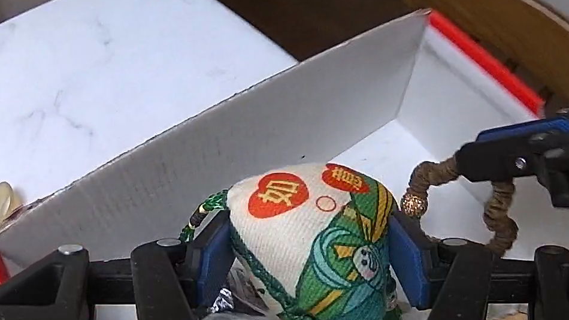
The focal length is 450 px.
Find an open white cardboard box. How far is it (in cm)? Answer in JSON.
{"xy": [257, 133], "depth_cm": 24.1}
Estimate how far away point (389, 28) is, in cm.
25.6
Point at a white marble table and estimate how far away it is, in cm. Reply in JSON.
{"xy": [17, 85], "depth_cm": 34.2}
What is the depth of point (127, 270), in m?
0.094
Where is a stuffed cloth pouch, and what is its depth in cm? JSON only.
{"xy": [317, 229], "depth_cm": 12.8}
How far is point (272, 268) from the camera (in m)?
0.126
